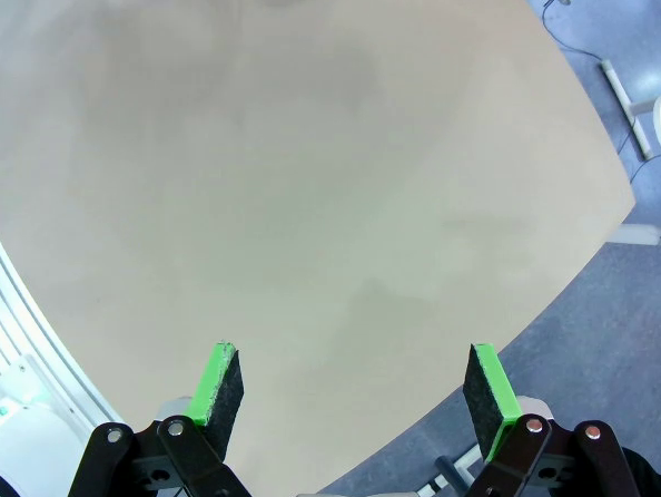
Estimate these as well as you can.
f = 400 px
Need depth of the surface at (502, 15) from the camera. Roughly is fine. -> 36 centimeters from the camera.
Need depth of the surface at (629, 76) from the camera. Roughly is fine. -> 144 centimeters from the camera.
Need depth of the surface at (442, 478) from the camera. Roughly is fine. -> 133 centimeters from the camera.
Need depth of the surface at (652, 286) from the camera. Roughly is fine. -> 151 centimeters from the camera.
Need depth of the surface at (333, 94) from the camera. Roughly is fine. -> 34 centimeters from the camera.
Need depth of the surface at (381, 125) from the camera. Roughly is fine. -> 35 centimeters from the camera.
